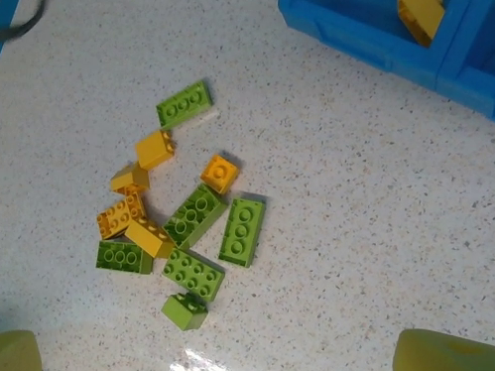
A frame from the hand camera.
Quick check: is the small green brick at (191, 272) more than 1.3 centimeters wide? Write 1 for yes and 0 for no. 1
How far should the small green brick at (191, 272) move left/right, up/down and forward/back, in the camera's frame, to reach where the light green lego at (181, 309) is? left by 0.9 centimeters, down by 3.0 centimeters, back by 2.7 centimeters
